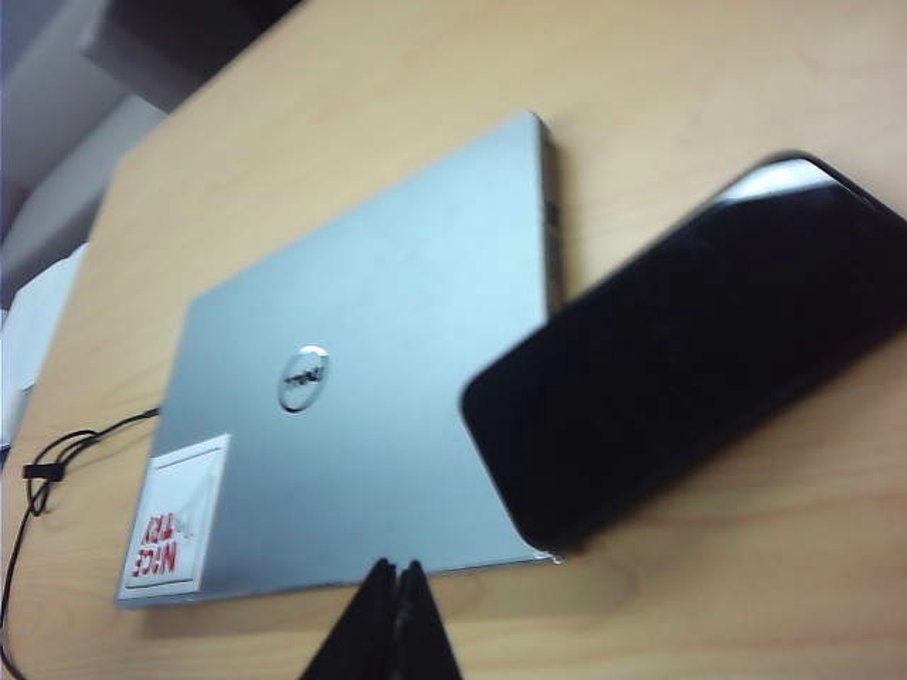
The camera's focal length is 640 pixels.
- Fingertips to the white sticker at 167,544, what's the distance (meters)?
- roughly 0.349 meters
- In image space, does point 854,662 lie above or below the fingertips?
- below
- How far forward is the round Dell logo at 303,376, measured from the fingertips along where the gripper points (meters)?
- roughly 0.241 meters
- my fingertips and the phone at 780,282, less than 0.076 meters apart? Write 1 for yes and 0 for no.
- 0
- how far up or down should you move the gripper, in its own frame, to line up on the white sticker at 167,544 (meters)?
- 0.228 meters down
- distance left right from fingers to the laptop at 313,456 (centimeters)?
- 7.2 centimeters to the left
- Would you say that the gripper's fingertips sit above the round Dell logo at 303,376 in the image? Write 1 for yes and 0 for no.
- 0
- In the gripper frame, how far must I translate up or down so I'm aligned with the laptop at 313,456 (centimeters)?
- 14.6 centimeters down
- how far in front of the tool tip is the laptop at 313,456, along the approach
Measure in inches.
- roughly 7.5 inches
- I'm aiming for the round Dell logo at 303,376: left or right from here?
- left
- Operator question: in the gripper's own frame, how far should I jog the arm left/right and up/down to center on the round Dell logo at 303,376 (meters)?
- 0.087 meters to the left, then 0.131 meters down
